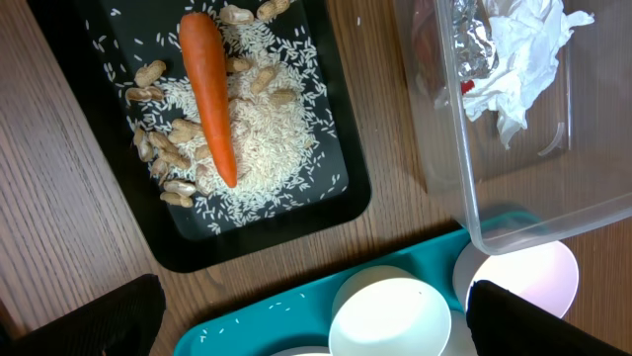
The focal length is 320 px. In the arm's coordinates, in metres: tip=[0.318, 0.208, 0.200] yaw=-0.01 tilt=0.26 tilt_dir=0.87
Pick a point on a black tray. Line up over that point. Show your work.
Black tray: at (188, 248)
Going straight down, the gripper lands at: (279, 161)
Error right in the image ≈ -0.084 m
Error up in the image ≈ -0.079 m
Image right, in the arm's axes = (cos(yaw), sin(yaw)) = (cos(-0.01), sin(-0.01)) = (1.000, -0.010)
Image up, in the arm's axes = (-sin(yaw), cos(yaw)) = (0.010, 1.000)
Move = error right · image right + error up · image up = -0.084 · (1.000, -0.010) + (-0.079) · (0.010, 1.000) = (-0.085, -0.078) m
New position = tip + move = (0.318, 0.208) + (-0.085, -0.078) = (0.233, 0.130) m
Length of the move = √((-0.085)² + (-0.078)²) = 0.115 m
Already lined up (within 0.02 m)? 0.115 ≥ 0.02, so no
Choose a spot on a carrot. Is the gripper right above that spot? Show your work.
Carrot: at (200, 38)
Going straight down, the gripper lands at: (279, 161)
Error right in the image ≈ -0.055 m
Error up in the image ≈ 0.095 m
Image right, in the arm's axes = (cos(yaw), sin(yaw)) = (cos(-0.01), sin(-0.01)) = (1.000, -0.010)
Image up, in the arm's axes = (-sin(yaw), cos(yaw)) = (0.010, 1.000)
Move = error right · image right + error up · image up = -0.055 · (1.000, -0.010) + 0.095 · (0.010, 1.000) = (-0.054, 0.096) m
New position = tip + move = (0.318, 0.208) + (-0.054, 0.096) = (0.264, 0.304) m
Length of the move = √((-0.054)² + 0.096²) = 0.110 m
Lined up (within 0.02 m)? 0.110 ≥ 0.02, so no
